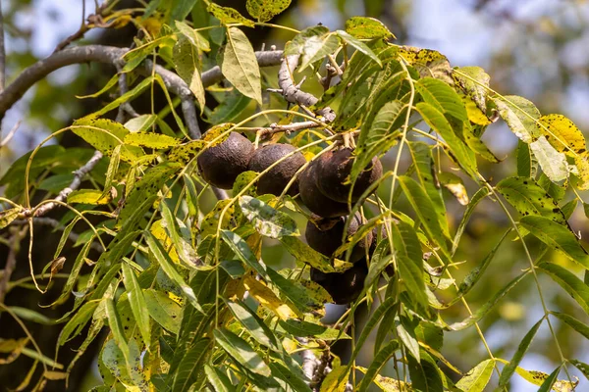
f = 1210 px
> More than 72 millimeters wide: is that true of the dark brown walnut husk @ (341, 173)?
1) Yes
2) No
2
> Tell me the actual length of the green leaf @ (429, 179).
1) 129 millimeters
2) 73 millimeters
2
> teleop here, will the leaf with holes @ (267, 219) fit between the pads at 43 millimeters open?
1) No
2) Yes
2
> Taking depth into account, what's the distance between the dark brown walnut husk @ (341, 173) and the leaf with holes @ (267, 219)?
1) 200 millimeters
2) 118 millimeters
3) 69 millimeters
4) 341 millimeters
3
